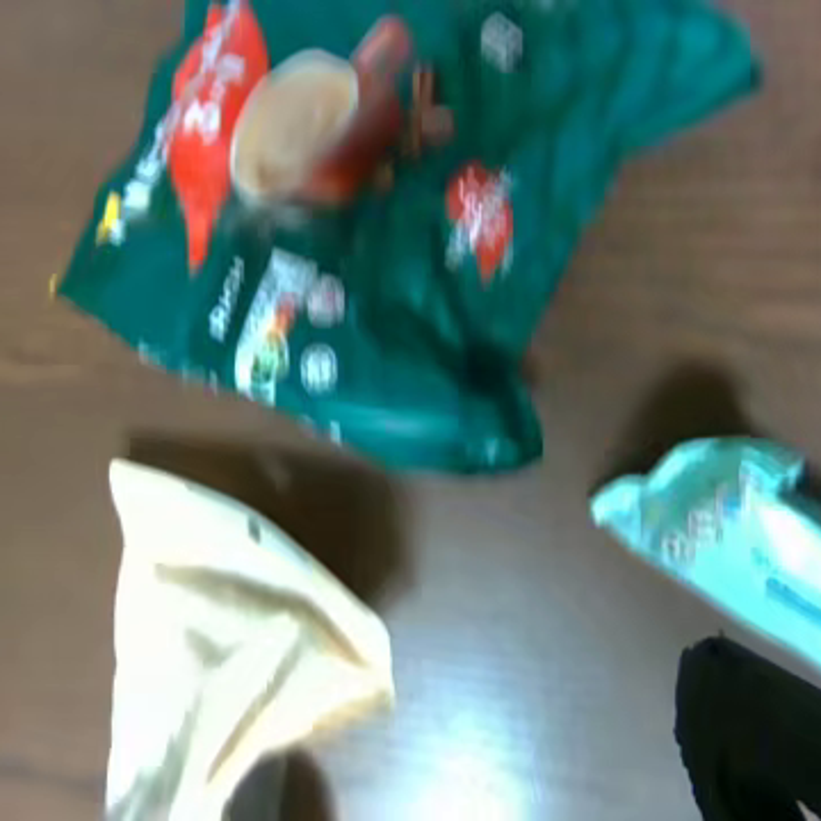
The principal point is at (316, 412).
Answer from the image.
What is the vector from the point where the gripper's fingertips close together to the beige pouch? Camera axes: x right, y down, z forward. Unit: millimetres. (-24, 64, 191)
